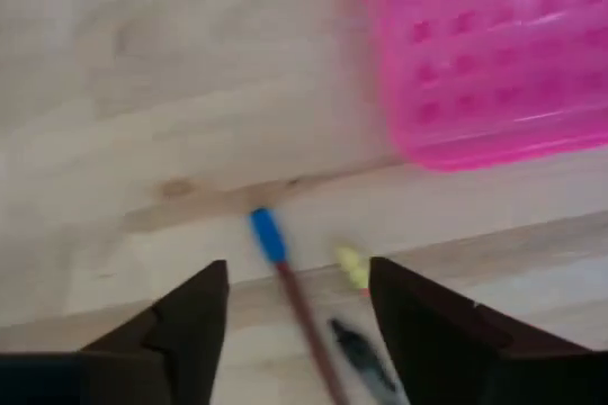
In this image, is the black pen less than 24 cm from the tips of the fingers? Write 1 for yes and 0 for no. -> 1
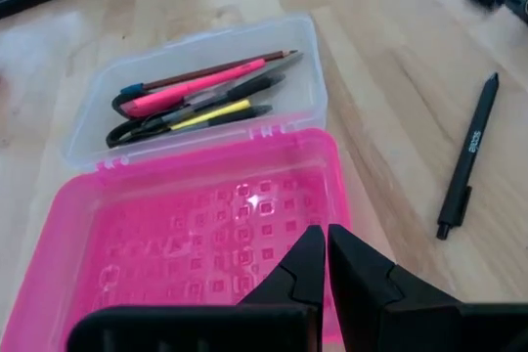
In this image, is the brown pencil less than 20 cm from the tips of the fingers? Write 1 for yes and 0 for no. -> 0
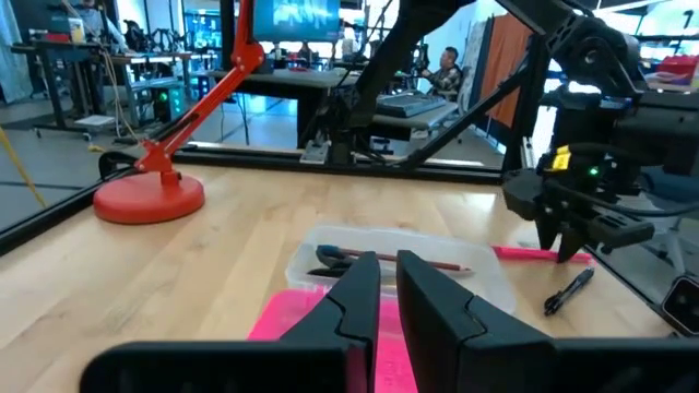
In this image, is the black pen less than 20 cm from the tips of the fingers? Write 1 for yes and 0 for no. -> 0
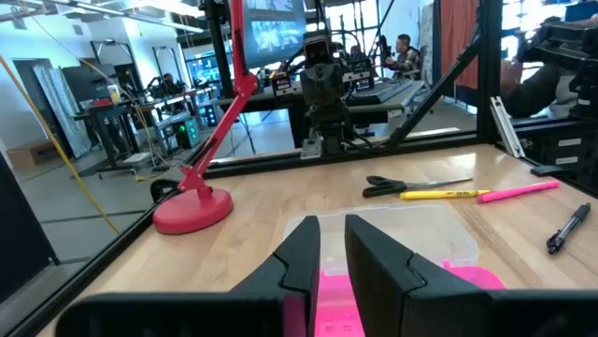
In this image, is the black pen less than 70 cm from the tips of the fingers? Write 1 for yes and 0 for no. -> 1
